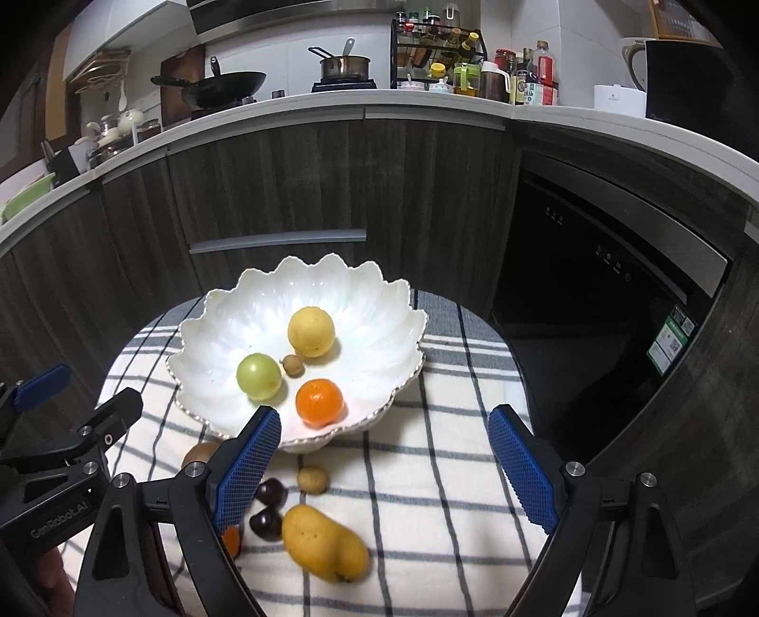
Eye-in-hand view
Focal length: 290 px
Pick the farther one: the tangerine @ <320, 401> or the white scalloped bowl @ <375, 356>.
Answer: My answer is the white scalloped bowl.
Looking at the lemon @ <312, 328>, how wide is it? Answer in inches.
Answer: 2.1in or so.
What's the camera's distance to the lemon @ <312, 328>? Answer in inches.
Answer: I'd estimate 12.4in.
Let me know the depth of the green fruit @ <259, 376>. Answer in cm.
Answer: 26.7cm, roughly.
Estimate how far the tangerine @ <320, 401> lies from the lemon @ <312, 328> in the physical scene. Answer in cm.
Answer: 9.3cm
